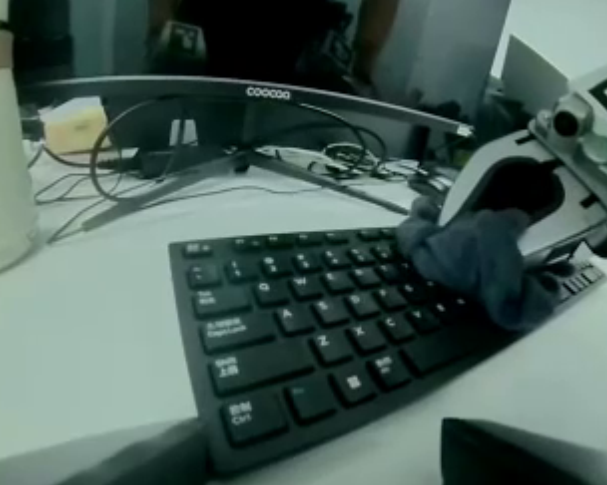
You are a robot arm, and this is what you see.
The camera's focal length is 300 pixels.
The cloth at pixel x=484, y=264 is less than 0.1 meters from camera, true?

no

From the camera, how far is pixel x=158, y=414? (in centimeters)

10.1 centimeters

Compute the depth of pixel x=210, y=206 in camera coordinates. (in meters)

0.286 meters

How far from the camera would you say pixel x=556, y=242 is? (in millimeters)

147 millimeters

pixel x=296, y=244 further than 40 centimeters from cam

no

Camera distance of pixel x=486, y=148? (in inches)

8.1 inches

